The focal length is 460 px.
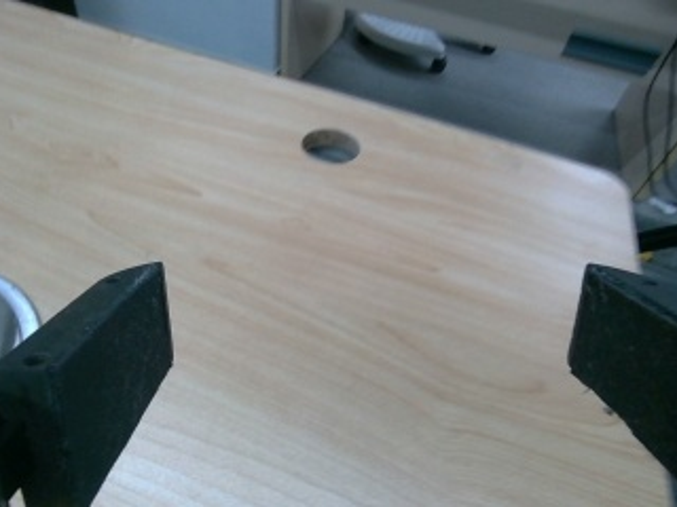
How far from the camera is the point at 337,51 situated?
6.097ft

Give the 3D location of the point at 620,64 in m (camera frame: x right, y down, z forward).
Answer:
(0.723, -0.485, 1.184)

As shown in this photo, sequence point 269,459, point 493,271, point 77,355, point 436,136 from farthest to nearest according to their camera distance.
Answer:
point 436,136 → point 493,271 → point 269,459 → point 77,355

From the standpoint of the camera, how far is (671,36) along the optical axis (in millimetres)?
1110

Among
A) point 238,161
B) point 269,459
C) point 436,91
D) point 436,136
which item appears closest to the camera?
point 269,459

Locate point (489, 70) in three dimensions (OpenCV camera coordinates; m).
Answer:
(0.622, -0.755, 1.901)

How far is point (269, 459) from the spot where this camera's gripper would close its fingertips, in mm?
143

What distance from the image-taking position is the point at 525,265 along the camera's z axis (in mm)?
323

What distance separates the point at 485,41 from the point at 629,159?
64.8 centimetres

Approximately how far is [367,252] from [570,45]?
1182 mm

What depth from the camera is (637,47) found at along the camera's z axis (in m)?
1.145

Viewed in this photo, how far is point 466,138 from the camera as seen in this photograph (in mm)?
422

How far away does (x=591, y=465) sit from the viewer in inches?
9.16

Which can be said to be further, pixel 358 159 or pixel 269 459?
pixel 358 159

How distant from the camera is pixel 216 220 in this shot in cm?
31.7

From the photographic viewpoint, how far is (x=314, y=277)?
0.960 feet

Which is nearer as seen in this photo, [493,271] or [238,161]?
[493,271]

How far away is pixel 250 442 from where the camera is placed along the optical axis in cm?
22.0

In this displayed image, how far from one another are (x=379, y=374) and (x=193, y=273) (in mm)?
129

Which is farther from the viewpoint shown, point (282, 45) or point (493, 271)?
point (282, 45)

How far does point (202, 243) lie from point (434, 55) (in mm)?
1680

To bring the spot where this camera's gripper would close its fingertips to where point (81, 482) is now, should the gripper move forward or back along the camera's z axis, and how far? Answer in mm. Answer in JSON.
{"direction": "back", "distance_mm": 49}

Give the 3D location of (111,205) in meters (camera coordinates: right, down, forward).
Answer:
(-0.158, -0.033, 0.315)

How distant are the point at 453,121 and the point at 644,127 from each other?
560mm

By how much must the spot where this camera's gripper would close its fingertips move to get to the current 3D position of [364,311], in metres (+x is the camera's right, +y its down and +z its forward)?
(0.009, 0.029, 0.167)

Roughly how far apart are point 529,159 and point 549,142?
133.6cm

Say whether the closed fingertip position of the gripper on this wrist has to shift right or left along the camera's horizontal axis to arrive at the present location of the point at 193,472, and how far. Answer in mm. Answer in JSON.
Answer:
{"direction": "left", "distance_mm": 73}
